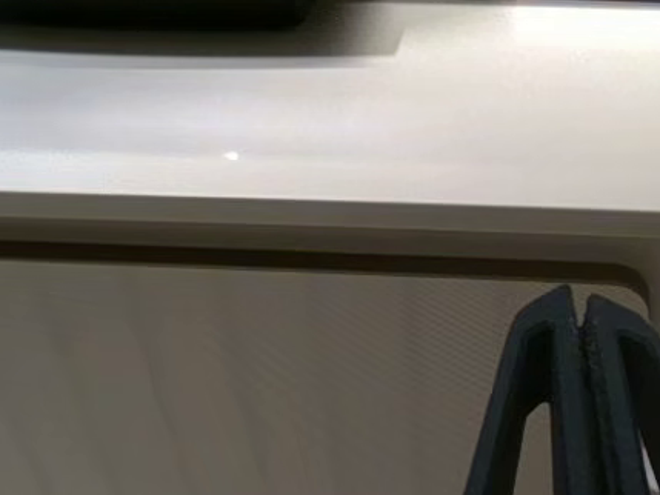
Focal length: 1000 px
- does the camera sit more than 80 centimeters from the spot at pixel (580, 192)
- Nope.
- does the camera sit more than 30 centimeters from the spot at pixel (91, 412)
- Yep.
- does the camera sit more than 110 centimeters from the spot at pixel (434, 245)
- Nope.
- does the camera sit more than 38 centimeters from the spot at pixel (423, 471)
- Yep.
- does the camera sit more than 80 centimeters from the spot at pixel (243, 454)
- Nope.
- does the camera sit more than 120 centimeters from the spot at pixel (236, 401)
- Nope.
